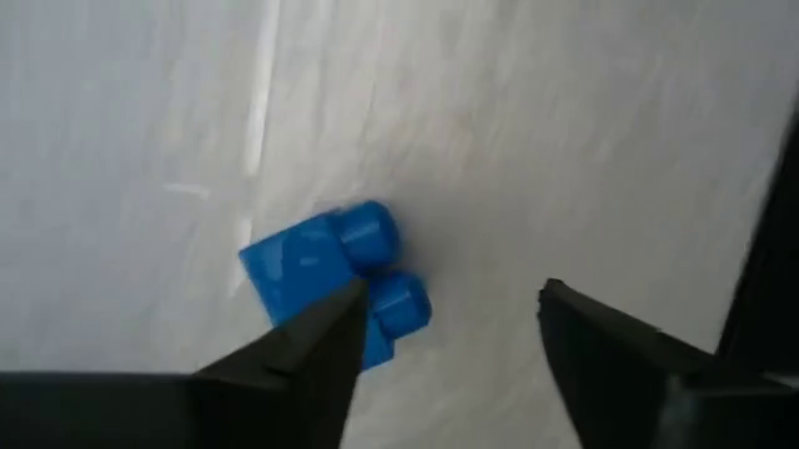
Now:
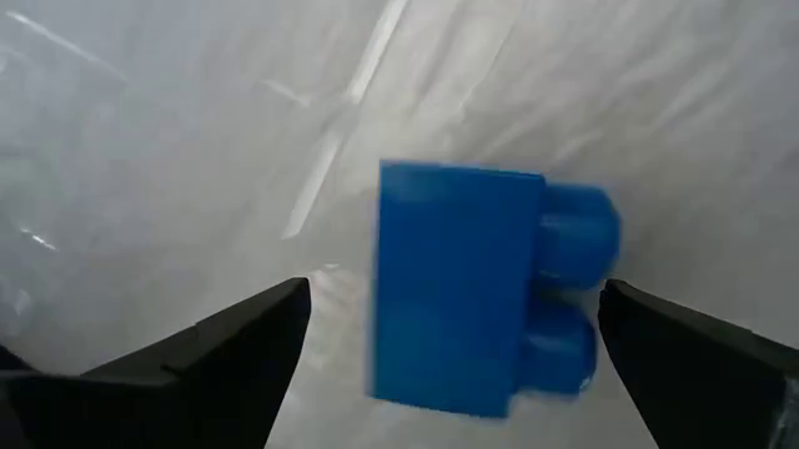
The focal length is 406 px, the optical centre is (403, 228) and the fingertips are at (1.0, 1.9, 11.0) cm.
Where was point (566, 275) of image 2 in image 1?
[372, 258]
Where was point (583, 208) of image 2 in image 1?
[364, 217]
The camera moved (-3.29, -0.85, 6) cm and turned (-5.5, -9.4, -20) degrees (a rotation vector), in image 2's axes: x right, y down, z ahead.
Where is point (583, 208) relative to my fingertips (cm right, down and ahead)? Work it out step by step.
Match in image 1: (364, 217)
Lens distortion: small
With the camera's turn undone = (364, 217) rotated by (5.5, 9.4, 20) degrees = (442, 177)
Disparity in x = 442 - 583 = -141 px
Pixels from centre = 442 - 403 = 39 px
Depth = (focal length * move right - pixels from centre * move ahead) / disparity = (406 * (-3.29) - 39 * 6) / (-141) = (-1335.74 - 234) / (-141) = -1569.74 / (-141) = 11.1 cm
Right of the camera = (x - centre x) * depth / focal length = (583 - 403) * 11.1 / 406 = 4.9 cm
Down from the camera = (y - centre y) * depth / focal length = (208 - 228) * 11.1 / 406 = -0.5 cm
From the fingertips = (right, down, depth) - fingertips = (4.9, -0.5, 11.1) - (1.0, 1.9, 11.0) = (3.9, -2.4, 0.1) cm
Between the fingers? no
